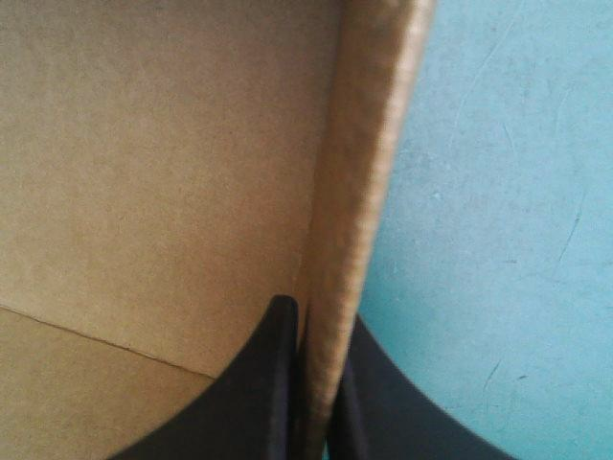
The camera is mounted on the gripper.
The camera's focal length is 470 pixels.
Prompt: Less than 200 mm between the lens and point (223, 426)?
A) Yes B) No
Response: A

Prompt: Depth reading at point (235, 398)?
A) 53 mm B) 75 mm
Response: B

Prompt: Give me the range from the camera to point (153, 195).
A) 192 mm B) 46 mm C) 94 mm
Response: A

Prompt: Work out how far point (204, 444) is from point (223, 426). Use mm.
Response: 5 mm

